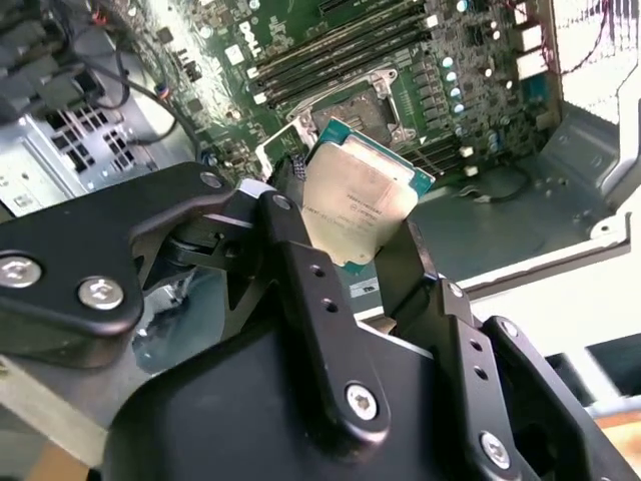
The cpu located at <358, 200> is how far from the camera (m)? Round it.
0.15 m

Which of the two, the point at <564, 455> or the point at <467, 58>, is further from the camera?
the point at <467, 58>

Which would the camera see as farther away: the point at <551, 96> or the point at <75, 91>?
the point at <551, 96>

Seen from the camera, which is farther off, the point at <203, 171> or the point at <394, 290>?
the point at <394, 290>

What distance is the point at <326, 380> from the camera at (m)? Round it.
0.06 m

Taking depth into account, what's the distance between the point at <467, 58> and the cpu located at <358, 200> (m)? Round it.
0.25 m

